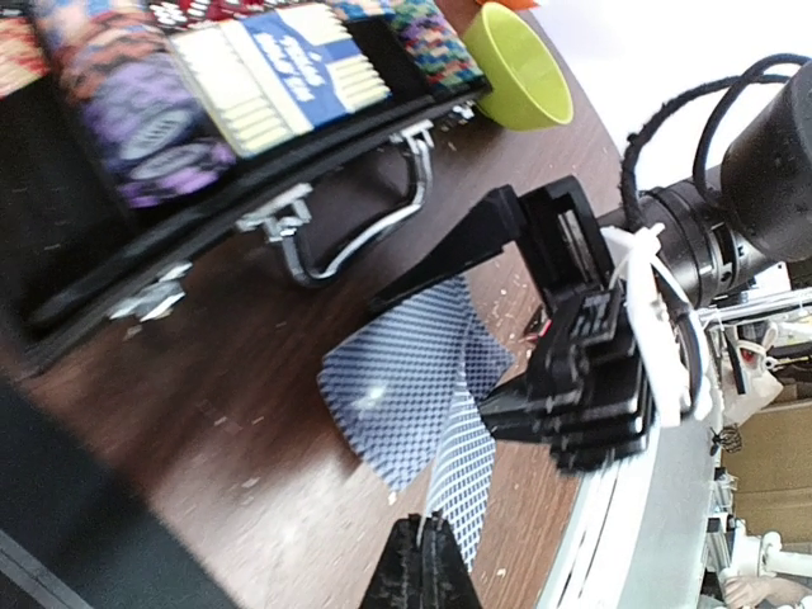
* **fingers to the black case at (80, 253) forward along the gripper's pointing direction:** 4.4 centimeters
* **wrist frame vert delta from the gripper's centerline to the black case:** Up by 6.0 centimeters
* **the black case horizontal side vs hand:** Left
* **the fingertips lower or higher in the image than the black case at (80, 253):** Lower
